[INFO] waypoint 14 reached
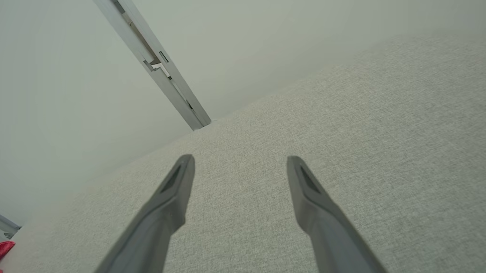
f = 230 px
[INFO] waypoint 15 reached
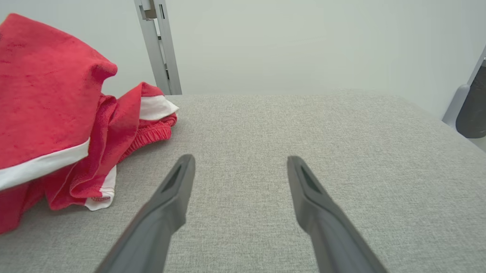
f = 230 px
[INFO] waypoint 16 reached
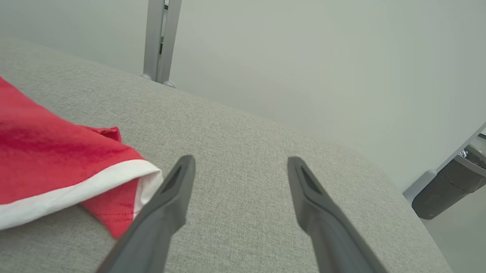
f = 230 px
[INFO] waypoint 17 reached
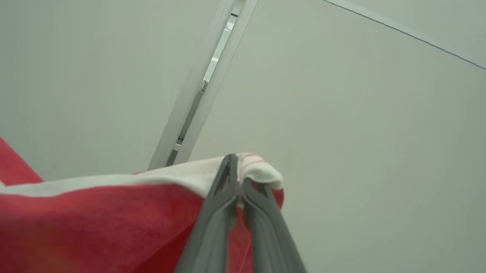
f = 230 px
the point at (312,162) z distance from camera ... 0.60 m
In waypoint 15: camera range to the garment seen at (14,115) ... 0.17 m
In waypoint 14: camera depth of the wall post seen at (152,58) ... 0.67 m
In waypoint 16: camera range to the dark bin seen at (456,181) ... 0.86 m
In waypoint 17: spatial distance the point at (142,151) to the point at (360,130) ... 0.56 m
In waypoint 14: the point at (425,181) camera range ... 0.19 m
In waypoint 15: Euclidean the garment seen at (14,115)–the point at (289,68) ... 0.68 m
